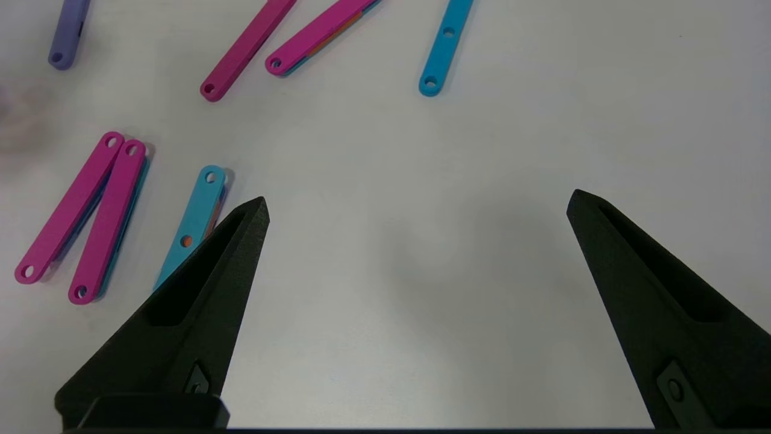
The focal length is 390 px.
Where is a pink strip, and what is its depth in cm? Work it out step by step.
Pixel: (65, 217)
Edges: (22, 283), (120, 134)
Size in pixels = sqrt((120 - 22)**2 + (283 - 134)**2) = 178 px
Real size ~ 12.8 cm
Depth = focal length * real size / size in pixels = 390 * 12.8 / 178 = 28.0 cm
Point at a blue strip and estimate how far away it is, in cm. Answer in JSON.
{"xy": [437, 73], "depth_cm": 30.6}
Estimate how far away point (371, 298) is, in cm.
26.8
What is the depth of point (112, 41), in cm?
35.4
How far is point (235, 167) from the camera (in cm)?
30.6
